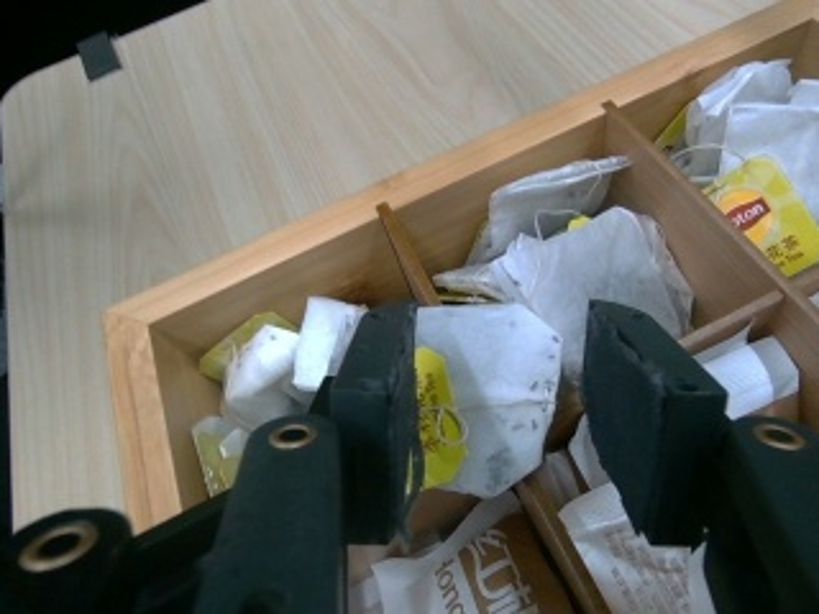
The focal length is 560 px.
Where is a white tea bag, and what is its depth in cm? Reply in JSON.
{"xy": [495, 341], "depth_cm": 11.3}
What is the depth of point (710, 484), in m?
0.070
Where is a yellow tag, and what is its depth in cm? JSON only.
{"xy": [444, 436], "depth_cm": 10.5}
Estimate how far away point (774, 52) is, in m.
0.162
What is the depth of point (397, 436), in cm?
7.4
